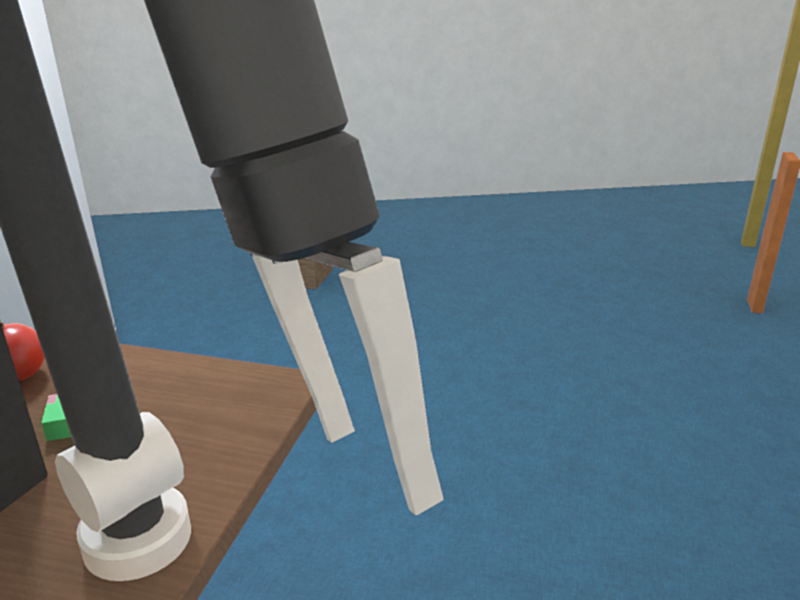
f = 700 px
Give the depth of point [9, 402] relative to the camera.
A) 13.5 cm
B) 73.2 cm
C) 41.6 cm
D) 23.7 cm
B
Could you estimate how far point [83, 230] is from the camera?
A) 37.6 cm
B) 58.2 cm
B
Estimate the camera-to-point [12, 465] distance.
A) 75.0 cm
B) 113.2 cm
A
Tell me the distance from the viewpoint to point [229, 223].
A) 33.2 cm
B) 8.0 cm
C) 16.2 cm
A
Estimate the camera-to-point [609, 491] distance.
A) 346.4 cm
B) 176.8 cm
B
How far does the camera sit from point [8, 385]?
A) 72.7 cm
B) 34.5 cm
A
